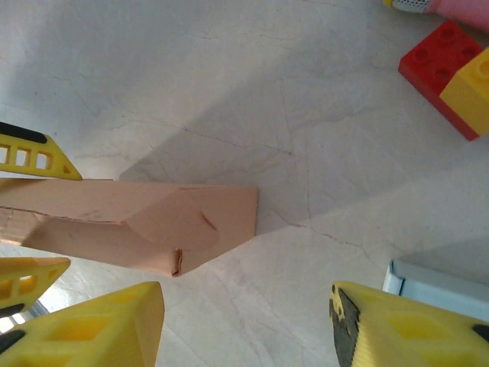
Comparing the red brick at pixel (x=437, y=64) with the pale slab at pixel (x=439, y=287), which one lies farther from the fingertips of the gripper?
The red brick.
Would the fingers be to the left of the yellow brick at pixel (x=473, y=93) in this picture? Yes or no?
Yes.
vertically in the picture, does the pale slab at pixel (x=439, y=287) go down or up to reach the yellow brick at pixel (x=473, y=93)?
Up.
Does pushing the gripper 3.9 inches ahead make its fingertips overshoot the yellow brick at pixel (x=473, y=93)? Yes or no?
Yes.
